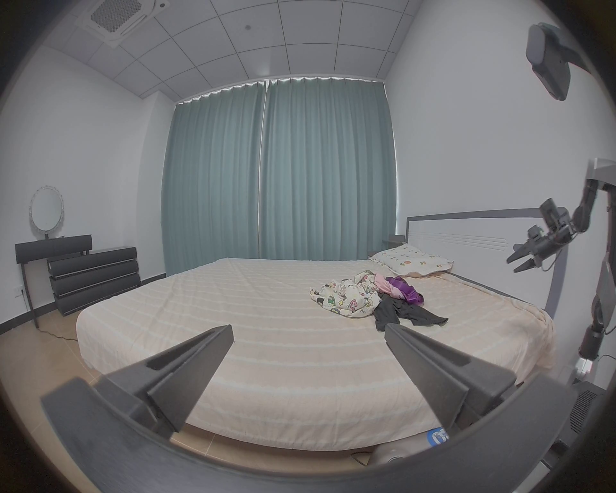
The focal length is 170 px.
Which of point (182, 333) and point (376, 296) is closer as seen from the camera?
point (182, 333)

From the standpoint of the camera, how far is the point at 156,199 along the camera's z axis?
6.177 feet

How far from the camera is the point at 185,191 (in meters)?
1.97

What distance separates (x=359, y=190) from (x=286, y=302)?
1.67 metres

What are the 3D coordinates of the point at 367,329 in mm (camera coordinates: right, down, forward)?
(198, 273, 493)

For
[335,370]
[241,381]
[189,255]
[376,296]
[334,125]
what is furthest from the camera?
[189,255]

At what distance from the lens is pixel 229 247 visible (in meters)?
2.05

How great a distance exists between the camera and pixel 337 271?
1.25 metres

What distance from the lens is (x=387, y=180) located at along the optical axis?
1.87 m

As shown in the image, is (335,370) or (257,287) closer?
(335,370)

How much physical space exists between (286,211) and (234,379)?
181.7 cm

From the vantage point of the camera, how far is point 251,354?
379mm

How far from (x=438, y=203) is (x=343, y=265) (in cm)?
96.1

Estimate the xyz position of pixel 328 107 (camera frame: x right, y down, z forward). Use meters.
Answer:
(0.270, -1.806, 1.766)

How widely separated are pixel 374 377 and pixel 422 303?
0.48m

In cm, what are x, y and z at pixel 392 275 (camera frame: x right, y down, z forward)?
(58.8, 20.0, 107.2)

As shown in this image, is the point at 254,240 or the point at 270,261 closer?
the point at 270,261

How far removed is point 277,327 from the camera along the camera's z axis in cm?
51.8

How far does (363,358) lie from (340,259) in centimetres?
166.5

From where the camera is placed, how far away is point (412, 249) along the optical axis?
4.451ft

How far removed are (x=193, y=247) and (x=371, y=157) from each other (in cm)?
264.5

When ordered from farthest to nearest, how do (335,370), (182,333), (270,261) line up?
1. (270,261)
2. (182,333)
3. (335,370)

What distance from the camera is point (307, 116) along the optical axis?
179.6 centimetres
